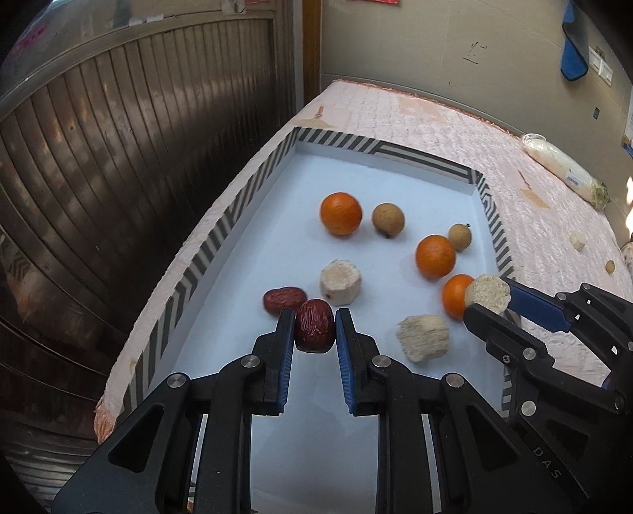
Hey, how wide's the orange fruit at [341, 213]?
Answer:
About 0.033 metres.
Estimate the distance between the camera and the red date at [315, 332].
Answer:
About 0.109 metres.
